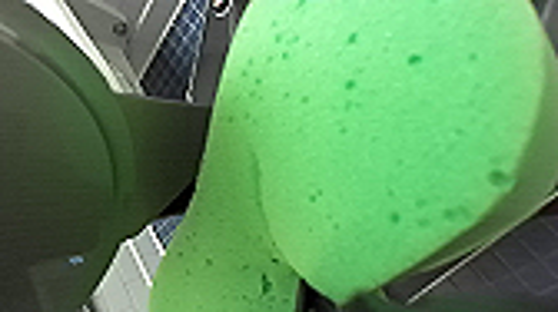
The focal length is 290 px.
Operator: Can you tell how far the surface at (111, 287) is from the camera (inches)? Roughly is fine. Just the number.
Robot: 37
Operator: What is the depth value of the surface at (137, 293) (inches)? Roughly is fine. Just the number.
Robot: 38
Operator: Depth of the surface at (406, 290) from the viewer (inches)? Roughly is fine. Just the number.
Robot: 16
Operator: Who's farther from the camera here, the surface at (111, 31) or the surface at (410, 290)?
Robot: surface at (111, 31)
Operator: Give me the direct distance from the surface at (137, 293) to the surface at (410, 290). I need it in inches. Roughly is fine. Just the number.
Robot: 36
